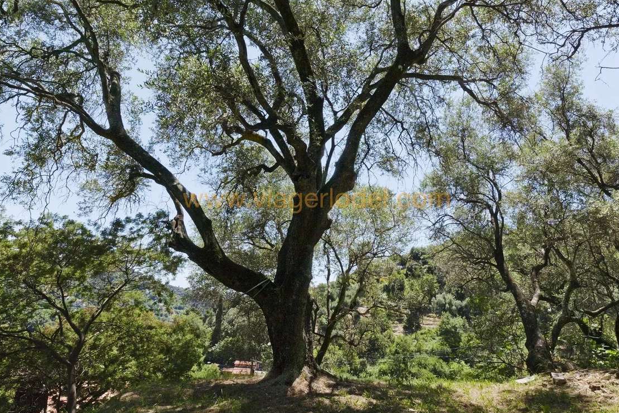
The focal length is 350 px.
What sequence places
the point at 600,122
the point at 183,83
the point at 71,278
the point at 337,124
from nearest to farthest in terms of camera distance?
the point at 183,83
the point at 337,124
the point at 71,278
the point at 600,122

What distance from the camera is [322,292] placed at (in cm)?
1667

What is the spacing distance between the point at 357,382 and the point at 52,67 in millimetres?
8961

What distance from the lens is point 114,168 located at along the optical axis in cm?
796

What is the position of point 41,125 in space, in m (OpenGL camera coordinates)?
(-5.43, 1.64, -7.21)

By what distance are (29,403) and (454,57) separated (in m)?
15.0

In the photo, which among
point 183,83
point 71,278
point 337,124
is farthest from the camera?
point 71,278

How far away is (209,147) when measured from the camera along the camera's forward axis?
748cm

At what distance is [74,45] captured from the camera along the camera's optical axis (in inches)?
283

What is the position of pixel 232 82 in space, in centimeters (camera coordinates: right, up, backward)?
(-119, 195, -548)

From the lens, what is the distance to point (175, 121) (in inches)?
231

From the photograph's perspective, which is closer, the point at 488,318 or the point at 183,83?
the point at 183,83

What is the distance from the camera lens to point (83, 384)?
1013cm

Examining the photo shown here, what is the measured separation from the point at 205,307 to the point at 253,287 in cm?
1452

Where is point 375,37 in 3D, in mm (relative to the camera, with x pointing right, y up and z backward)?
(1582, 4056, -8302)

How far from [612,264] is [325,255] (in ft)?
30.9

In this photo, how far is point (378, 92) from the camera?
6259 mm

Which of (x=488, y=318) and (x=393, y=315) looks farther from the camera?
(x=393, y=315)

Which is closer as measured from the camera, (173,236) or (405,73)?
(173,236)

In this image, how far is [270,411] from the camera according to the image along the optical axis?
4.53 m

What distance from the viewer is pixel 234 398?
5.23 meters

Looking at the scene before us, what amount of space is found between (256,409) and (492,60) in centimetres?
849

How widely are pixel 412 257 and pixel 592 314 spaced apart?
534 cm
